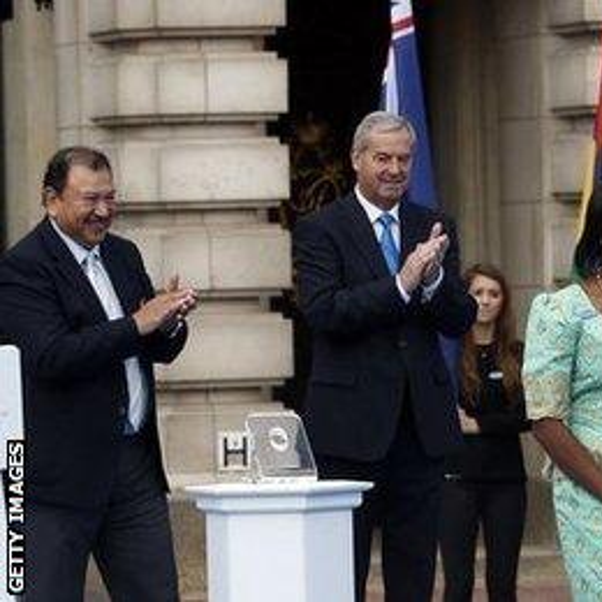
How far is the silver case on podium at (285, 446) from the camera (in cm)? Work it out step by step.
Opposite edges: (247, 452), (313, 452)
Actual span ~ 19.2 cm
Apparent span = 313 - 247 = 66 px
Focal length ~ 4540 px
Distance from the camera = focal length * actual span / apparent span = 4540 * 19.2 / 66 = 1320.7 cm
